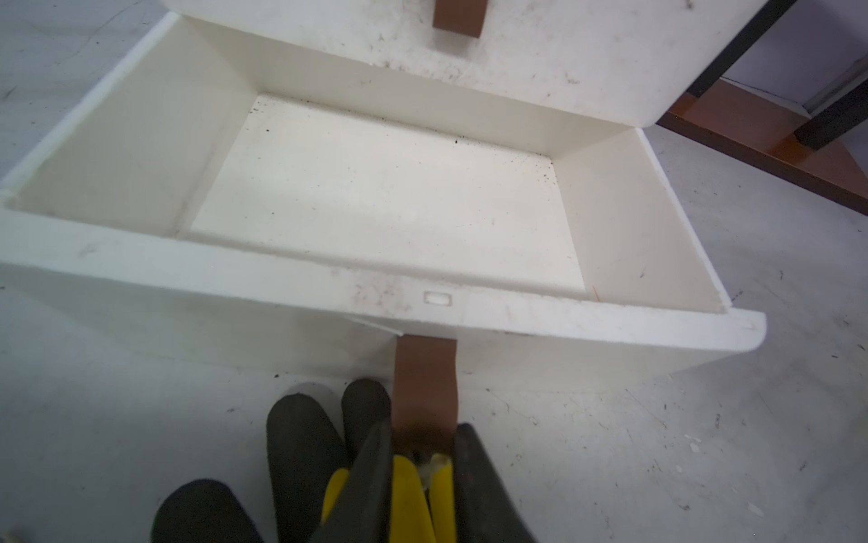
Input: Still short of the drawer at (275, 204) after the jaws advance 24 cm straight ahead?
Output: No
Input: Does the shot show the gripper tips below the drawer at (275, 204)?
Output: Yes.
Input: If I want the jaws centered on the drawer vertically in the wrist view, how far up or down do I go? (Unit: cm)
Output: Move 3.9 cm up.
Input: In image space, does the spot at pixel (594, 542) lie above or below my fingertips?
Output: The spot at pixel (594, 542) appears below the fingertips in the camera image.
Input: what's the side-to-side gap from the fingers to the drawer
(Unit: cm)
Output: 8.7 cm left to line up with the drawer.
